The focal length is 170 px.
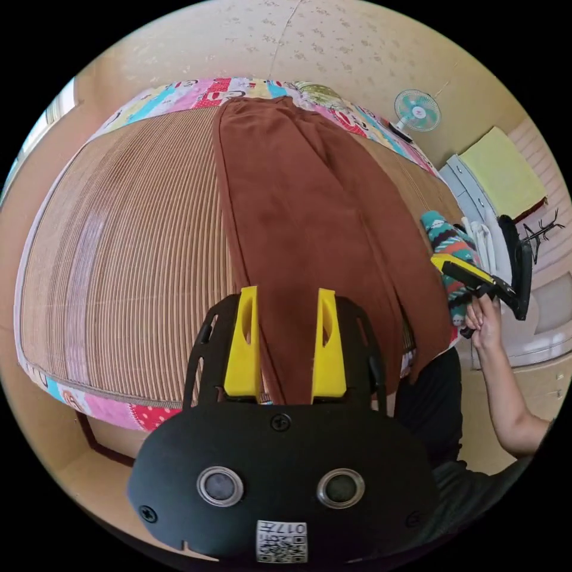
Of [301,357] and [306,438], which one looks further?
[301,357]

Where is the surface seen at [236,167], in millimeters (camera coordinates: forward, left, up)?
(293, 114, 270)

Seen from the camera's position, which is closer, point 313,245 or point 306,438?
point 306,438

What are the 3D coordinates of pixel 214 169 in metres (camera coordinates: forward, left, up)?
(0.292, 0.164, 0.272)

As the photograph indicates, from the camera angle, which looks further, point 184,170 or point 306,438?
point 184,170

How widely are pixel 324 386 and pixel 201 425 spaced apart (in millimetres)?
50

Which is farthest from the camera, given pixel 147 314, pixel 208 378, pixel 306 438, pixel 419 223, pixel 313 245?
pixel 419 223

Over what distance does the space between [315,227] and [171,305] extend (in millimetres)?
262

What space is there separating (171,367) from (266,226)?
10.18 inches

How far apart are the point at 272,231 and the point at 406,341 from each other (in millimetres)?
337

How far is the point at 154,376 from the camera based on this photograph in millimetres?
169

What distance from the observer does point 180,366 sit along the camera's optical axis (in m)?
0.185

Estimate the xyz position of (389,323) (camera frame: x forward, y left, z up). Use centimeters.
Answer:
(26.8, -18.3, -5.6)

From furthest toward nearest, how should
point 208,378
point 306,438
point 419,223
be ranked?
point 419,223
point 208,378
point 306,438

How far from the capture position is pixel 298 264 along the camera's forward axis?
25.9 centimetres

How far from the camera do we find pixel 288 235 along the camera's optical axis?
272 millimetres

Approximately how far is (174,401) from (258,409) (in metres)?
0.215

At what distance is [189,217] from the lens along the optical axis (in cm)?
24.8

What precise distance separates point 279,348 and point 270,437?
181 mm

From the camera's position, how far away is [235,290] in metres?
0.235

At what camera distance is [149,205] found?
0.235m

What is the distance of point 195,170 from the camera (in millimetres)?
278

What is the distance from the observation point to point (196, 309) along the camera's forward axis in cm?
21.4
